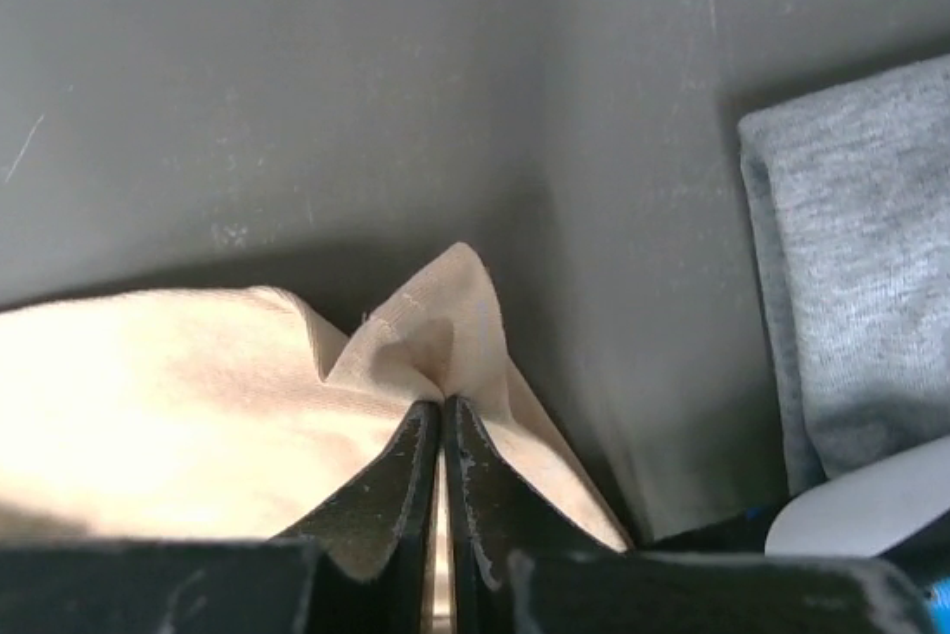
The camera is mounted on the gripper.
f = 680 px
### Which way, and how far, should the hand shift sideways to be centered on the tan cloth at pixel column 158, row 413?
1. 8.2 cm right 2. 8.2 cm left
2

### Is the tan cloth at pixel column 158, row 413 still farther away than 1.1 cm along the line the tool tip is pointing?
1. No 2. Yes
2

